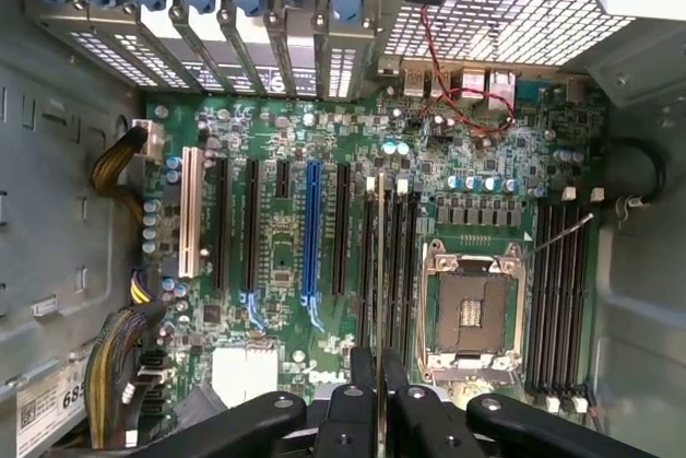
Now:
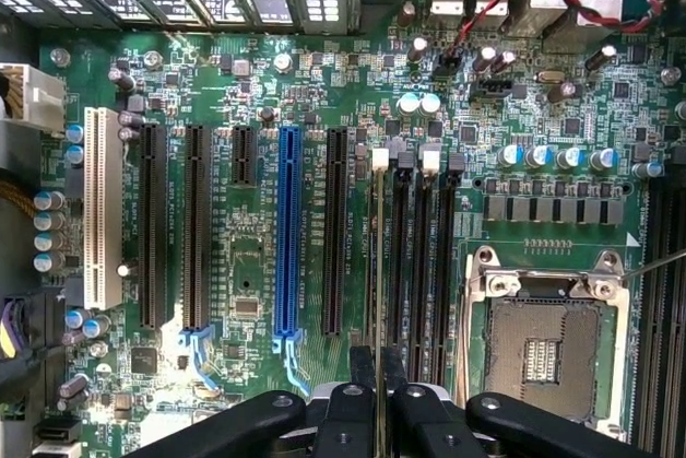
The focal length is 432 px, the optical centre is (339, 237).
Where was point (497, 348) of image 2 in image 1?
[443, 304]
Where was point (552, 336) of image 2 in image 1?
[477, 296]
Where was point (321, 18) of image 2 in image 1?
[337, 91]
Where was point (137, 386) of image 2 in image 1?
[206, 331]
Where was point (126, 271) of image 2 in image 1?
[206, 253]
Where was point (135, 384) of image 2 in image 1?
[205, 329]
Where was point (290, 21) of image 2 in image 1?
[315, 92]
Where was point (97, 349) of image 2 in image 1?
[181, 305]
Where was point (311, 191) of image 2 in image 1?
[326, 203]
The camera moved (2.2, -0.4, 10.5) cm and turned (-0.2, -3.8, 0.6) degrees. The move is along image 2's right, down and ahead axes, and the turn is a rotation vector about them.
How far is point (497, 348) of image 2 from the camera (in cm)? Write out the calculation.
Same point in image 1: (443, 304)
Lens distortion: small
Without the rotation = (443, 304) rotated by (0.2, 3.8, -0.6) degrees = (474, 302)
Parallax in y = 302 - 348 = -46 px
Pixels from centre = 302 - 237 = 65 px
Depth = (focal length * move down - pixels from centre * move ahead) / parallax = (432 * (-0.4) - 65 * 10.5) / (-46) = (-172.8 - 682.5) / (-46) = -855.3 / (-46) = 18.6 cm
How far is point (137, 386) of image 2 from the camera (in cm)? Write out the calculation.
Same point in image 1: (206, 331)
Lens distortion: small
Without the rotation = (206, 331) rotated by (0.2, 3.8, -0.6) degrees = (238, 329)
Parallax in x = 238 - 137 = 101 px
Pixels from centre = 238 - 339 = -101 px
Depth = (focal length * move right - pixels from centre * move ahead) / parallax = (432 * 2.2 - (-101) * 10.5) / 101 = (950.4 - (-1060.5)) / 101 = 2010.9 / 101 = 19.9 cm
